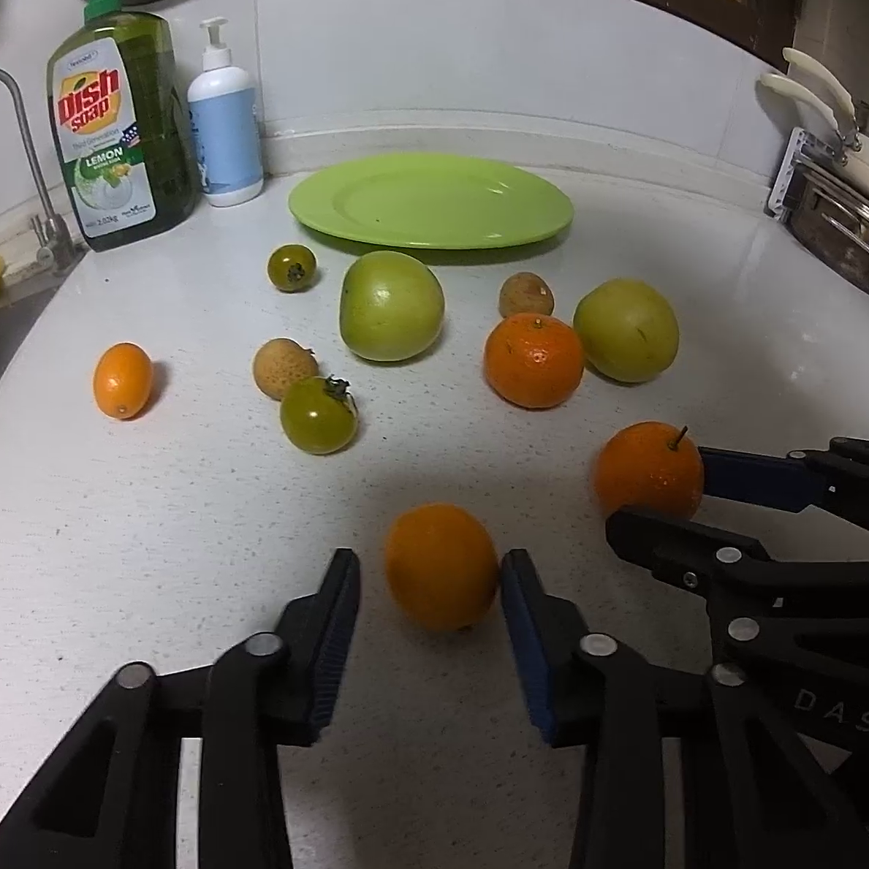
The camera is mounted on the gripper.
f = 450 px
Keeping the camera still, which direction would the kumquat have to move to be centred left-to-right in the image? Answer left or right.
right
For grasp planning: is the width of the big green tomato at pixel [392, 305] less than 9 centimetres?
Yes
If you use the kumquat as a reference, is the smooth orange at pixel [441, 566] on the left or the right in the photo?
right
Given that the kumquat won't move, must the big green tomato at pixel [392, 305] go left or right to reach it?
left
